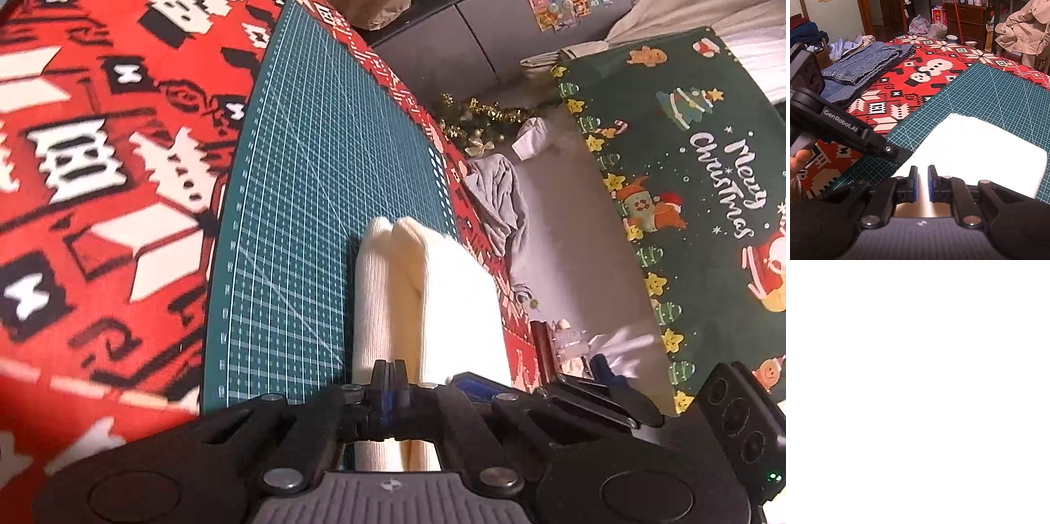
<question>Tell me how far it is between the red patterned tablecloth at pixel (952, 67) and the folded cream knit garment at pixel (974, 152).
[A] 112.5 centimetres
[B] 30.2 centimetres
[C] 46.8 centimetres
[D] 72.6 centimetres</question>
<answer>B</answer>
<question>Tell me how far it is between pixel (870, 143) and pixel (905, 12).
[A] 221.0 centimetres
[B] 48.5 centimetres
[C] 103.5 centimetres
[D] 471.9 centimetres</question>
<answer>A</answer>
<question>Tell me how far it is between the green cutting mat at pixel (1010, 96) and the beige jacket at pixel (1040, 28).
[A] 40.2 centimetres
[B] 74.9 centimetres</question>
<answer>B</answer>
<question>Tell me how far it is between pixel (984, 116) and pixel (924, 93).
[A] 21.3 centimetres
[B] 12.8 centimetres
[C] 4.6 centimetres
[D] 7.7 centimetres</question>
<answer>B</answer>
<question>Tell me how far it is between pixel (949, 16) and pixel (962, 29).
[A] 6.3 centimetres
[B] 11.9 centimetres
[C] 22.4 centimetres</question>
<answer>C</answer>
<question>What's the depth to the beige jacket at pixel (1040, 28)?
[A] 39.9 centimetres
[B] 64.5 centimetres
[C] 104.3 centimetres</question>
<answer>B</answer>
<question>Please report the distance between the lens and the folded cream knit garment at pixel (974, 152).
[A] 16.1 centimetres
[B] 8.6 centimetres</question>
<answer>A</answer>
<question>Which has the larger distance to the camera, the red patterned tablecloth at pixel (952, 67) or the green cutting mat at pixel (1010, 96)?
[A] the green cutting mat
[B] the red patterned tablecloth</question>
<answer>B</answer>
